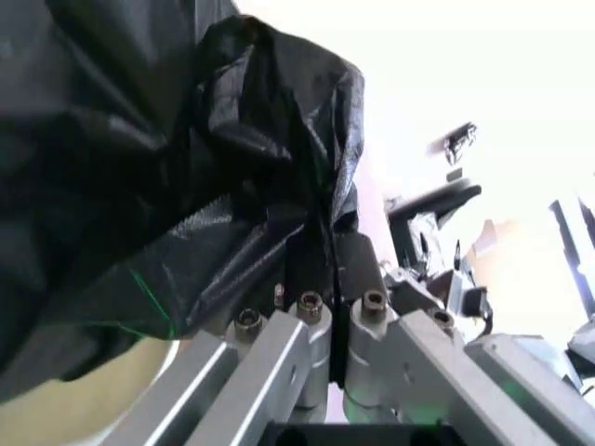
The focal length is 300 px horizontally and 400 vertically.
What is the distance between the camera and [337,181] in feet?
0.409

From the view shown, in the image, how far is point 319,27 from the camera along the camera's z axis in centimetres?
65.7

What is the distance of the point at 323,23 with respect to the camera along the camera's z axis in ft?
2.138

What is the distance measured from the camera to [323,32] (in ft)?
2.195

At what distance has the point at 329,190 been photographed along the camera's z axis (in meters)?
0.126
